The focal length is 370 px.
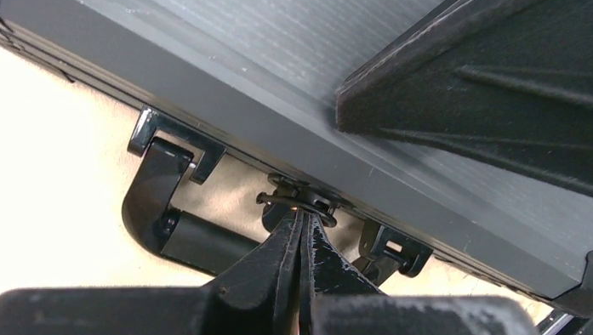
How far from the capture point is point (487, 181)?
0.436 ft

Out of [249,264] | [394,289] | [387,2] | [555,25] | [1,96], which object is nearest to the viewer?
[555,25]

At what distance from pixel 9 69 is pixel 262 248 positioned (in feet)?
0.510

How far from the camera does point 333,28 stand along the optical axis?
11.0cm

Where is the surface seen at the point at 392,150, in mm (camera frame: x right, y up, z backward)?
(32, 6, -120)

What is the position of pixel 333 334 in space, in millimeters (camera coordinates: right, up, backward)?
(3, -14, -31)

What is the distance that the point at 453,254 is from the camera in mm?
164

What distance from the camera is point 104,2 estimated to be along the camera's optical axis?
0.302 ft

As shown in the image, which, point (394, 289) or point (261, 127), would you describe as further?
point (394, 289)

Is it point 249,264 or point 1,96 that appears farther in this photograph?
point 1,96

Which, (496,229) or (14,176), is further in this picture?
(14,176)

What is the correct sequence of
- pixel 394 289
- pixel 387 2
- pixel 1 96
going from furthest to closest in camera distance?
pixel 394 289, pixel 1 96, pixel 387 2

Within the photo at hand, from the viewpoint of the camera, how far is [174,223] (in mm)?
177

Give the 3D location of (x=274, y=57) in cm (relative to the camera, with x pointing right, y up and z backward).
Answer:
(-0.6, 3.2, -10.5)

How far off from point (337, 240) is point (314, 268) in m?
0.142

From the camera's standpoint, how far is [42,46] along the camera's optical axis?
112mm

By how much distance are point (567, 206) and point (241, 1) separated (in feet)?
0.501

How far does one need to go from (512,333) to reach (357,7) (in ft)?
0.346

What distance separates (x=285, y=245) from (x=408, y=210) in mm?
51

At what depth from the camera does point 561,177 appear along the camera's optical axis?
8.3 centimetres

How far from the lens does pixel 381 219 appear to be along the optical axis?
15.6cm

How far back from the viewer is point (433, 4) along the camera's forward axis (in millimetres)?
123

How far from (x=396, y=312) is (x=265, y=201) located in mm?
156
